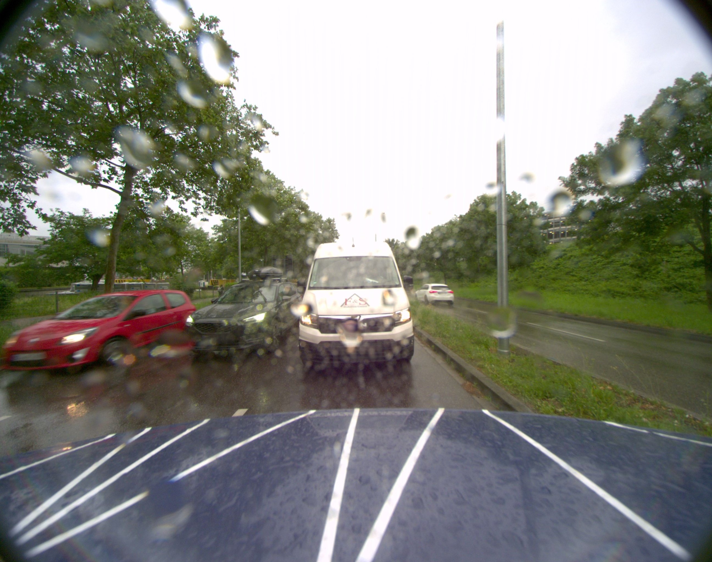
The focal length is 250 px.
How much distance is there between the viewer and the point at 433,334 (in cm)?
646

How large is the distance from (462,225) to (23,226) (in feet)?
90.1

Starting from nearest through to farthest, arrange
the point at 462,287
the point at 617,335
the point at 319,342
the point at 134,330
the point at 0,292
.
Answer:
the point at 319,342, the point at 134,330, the point at 617,335, the point at 0,292, the point at 462,287

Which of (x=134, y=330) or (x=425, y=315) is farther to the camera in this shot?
(x=425, y=315)

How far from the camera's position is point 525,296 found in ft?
63.2

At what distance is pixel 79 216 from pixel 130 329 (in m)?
26.1

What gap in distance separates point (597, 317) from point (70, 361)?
1611cm

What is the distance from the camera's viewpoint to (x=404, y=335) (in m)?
4.00

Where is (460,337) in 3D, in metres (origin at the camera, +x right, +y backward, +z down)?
(2.37, -5.76, 1.24)

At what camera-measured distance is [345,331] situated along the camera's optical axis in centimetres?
384

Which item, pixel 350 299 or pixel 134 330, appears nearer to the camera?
pixel 350 299

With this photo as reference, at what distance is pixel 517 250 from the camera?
2525 centimetres

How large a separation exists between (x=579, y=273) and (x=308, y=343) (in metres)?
28.1

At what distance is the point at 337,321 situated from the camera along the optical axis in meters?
3.84

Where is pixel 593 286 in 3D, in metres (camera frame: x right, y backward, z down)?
(17.90, -18.97, 0.18)

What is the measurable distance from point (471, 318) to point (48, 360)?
12.7 meters

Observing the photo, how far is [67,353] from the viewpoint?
4538mm

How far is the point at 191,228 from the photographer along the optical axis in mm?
43589

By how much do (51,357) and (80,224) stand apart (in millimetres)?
28433

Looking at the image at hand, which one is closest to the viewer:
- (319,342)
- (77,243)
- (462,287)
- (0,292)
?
(319,342)

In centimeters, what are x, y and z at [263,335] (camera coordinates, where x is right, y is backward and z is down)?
(-194, -518, 108)

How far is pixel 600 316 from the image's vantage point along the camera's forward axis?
34.0ft

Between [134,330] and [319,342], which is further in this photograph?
[134,330]
